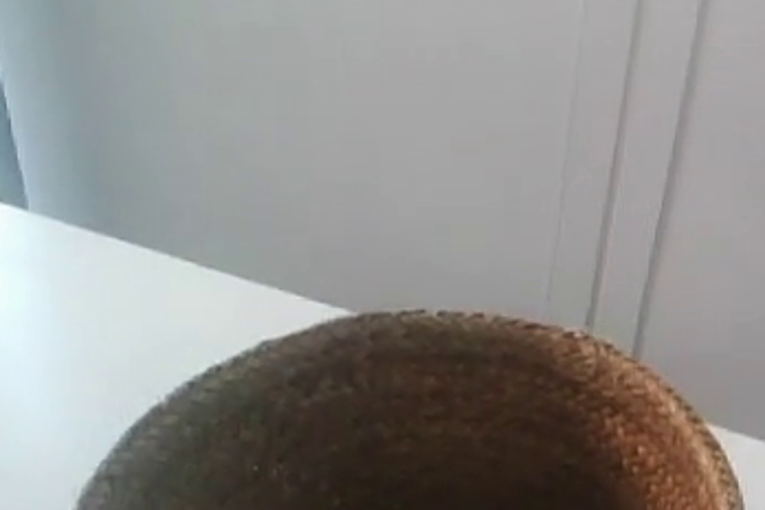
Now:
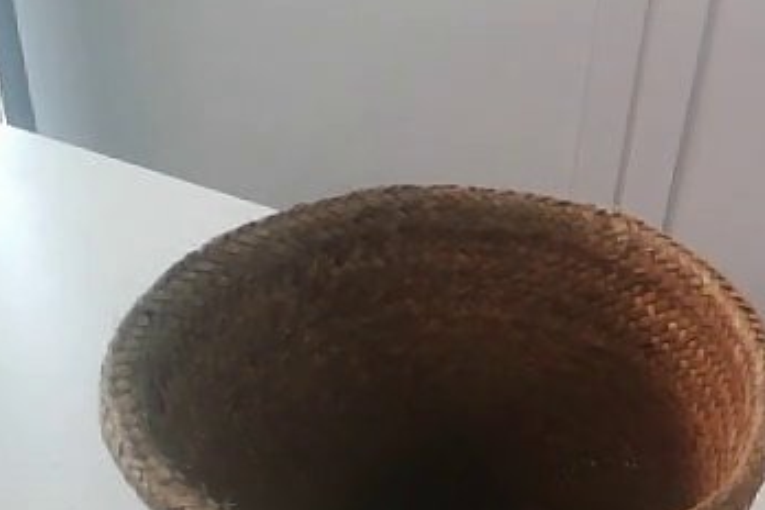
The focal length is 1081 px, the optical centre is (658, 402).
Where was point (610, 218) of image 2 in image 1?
[577, 341]
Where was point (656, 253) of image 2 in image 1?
[623, 378]
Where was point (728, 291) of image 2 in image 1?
[695, 423]
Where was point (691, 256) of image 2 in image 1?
[657, 382]
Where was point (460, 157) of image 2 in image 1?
[442, 209]
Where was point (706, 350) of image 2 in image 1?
[674, 479]
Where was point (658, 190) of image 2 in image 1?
[640, 242]
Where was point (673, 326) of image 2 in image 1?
[642, 450]
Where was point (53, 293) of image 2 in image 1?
[29, 383]
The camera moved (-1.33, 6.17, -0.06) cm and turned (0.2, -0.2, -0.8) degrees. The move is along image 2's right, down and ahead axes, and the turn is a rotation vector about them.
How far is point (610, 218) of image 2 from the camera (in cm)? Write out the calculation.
In image 1: (577, 341)
Lens distortion: small
Without the rotation = (577, 341) rotated by (-0.2, 0.2, 0.8) degrees = (582, 344)
Disparity in y = 344 - 218 = 126 px
Pixels from centre = 344 - 402 = -58 px
Depth = (focal length · move down - pixels from centre · move ahead) / disparity = (1081 · 6.17 - (-58) · (-0.06)) / 126 = (6669.77 - 3.48) / 126 = 6666.29 / 126 = 52.9 cm
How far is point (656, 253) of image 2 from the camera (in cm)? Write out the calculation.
In image 1: (623, 378)
Lens distortion: small
Without the rotation = (623, 378) rotated by (-0.2, 0.2, 0.8) degrees = (627, 381)
Disparity in y = 381 - 253 = 128 px
Pixels from centre = 381 - 402 = -21 px
Depth = (focal length · move down - pixels from centre · move ahead) / disparity = (1081 · 6.17 - (-21) · (-0.06)) / 128 = (6669.77 - 1.26) / 128 = 6668.51 / 128 = 52.1 cm
